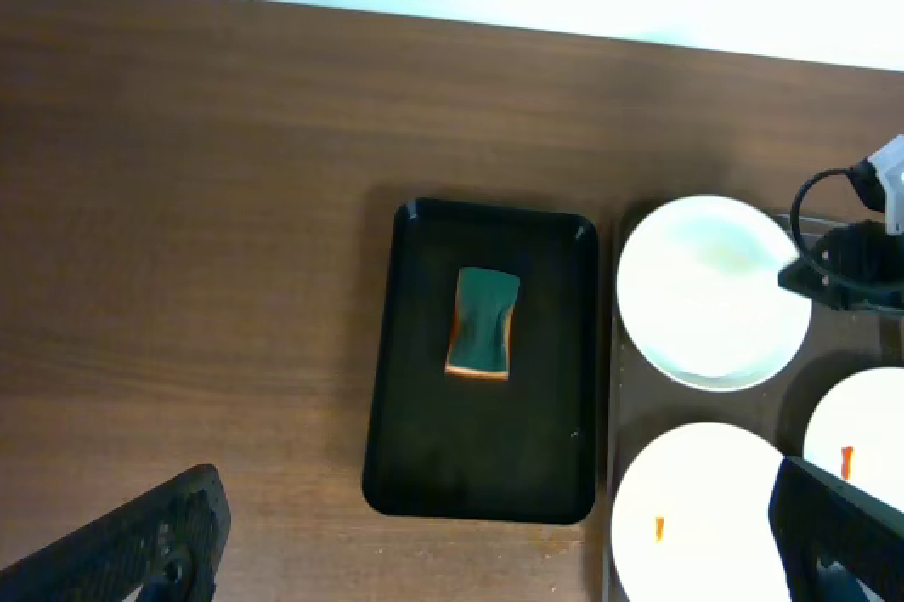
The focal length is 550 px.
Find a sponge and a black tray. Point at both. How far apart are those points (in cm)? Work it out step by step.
Sponge: at (488, 288), depth ≈ 50.4 cm
Black tray: at (480, 451), depth ≈ 48.3 cm
Difference across the image ≈ 14.3 cm
Depth difference = 50.4 − 48.3 = 2.1 cm
Distance = √(difference across the image² + depth difference²) = √(14.3² + 2.1²) = 14.5 cm
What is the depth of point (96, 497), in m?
0.434
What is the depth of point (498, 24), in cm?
62.1
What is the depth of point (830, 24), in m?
0.607
